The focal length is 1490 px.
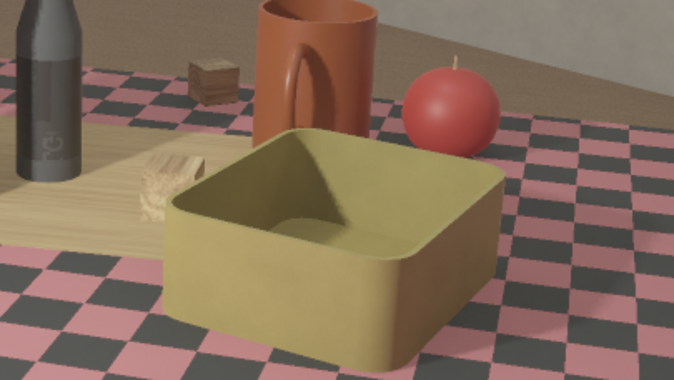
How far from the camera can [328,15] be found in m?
1.074

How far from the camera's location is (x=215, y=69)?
1142 millimetres

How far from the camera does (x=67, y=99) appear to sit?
0.951 metres

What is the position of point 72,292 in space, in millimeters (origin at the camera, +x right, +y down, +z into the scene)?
(-145, 56, 808)

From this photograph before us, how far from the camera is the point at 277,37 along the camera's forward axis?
100.8 cm

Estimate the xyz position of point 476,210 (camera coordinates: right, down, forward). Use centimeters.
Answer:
(7.5, 1.1, 81.3)

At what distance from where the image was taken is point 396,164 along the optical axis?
0.893 meters

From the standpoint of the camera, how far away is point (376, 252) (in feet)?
2.900

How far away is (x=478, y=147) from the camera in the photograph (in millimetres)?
1046

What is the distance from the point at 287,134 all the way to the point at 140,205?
0.332 ft

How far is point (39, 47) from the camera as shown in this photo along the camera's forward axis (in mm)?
933

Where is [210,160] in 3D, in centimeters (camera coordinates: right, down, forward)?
(-8.7, -2.0, 102.7)

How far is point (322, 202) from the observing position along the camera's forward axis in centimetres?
92.3
